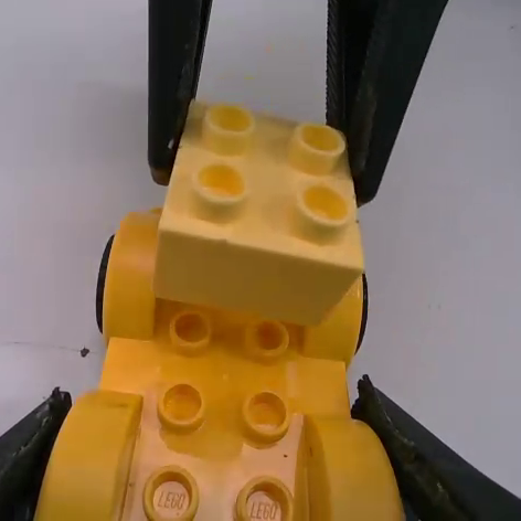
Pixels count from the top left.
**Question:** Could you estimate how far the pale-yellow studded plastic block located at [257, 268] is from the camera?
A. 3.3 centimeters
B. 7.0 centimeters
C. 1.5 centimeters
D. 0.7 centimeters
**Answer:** B

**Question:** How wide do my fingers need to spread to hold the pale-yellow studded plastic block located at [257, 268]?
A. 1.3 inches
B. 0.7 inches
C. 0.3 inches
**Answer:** A

